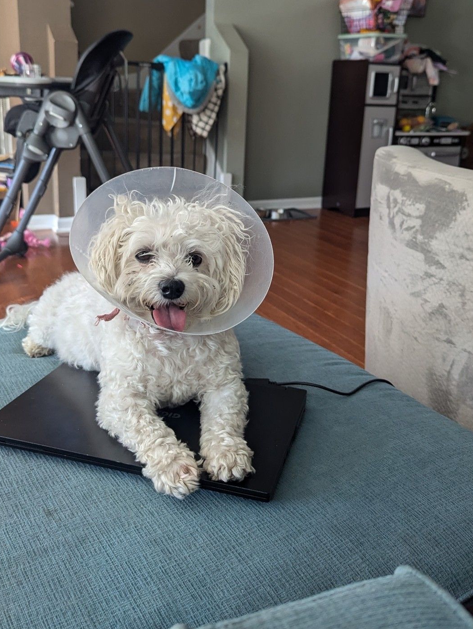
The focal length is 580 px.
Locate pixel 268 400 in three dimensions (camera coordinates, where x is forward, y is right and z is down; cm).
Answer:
(113, 6, 16)

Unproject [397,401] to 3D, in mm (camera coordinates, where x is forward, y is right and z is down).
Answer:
(1187, 323, 173)

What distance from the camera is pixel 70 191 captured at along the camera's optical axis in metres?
3.89

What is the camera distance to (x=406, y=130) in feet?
16.1

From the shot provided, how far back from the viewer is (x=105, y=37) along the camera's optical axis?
2.46 meters

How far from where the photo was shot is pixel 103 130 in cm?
464

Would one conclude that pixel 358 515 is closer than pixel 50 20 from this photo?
Yes

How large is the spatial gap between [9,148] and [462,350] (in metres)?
4.61

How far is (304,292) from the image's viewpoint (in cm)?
310

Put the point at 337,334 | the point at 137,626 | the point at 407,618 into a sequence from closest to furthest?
the point at 407,618 → the point at 137,626 → the point at 337,334

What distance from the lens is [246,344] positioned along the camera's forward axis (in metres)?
1.42

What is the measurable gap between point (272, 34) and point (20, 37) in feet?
6.67

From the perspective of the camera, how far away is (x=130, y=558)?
767mm

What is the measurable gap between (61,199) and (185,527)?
344cm

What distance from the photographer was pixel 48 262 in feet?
10.9

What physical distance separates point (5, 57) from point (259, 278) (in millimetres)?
4412

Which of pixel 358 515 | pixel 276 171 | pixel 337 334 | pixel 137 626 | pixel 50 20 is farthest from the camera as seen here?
pixel 276 171

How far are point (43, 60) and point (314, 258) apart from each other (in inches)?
89.9

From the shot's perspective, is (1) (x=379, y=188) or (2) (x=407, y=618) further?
(1) (x=379, y=188)

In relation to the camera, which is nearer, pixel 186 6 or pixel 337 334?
pixel 337 334

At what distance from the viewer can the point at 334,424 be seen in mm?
1088

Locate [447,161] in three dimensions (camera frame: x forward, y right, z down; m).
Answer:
(4.98, 1.84, -1.34)

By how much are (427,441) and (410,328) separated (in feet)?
1.49
